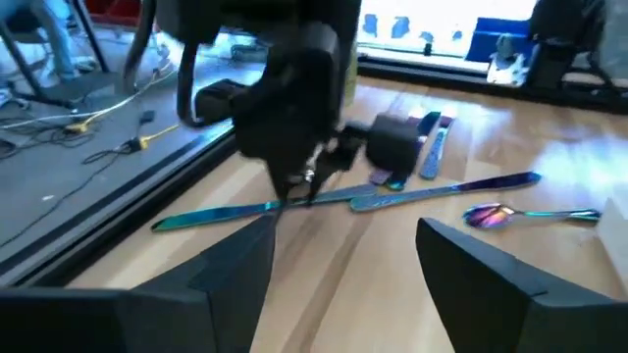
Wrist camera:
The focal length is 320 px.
In the direction the fingers point, how far is the small iridescent spoon at column 491, row 213 ahead of the jaws in millimeters?
Something like 185 millimeters.
Is the small iridescent spoon at column 491, row 213 located on the left relative to the gripper in this image?
no
